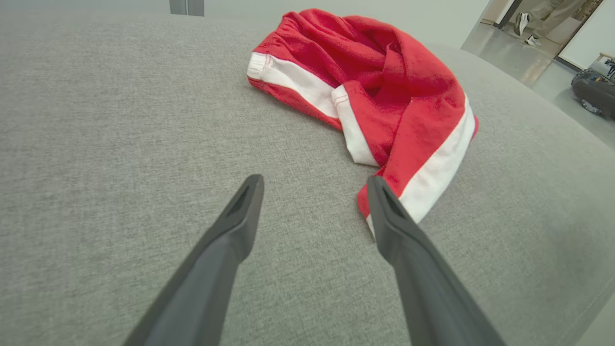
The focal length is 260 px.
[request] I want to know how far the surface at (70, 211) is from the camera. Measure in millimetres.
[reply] 122 millimetres
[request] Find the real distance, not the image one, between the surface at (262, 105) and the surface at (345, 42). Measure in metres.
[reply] 0.089 metres
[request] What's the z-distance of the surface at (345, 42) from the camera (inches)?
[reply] 8.5 inches
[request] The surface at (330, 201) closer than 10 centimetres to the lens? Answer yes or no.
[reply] no
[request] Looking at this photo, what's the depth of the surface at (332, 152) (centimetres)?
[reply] 19.6 centimetres
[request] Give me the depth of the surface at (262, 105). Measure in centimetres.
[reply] 21.1 centimetres
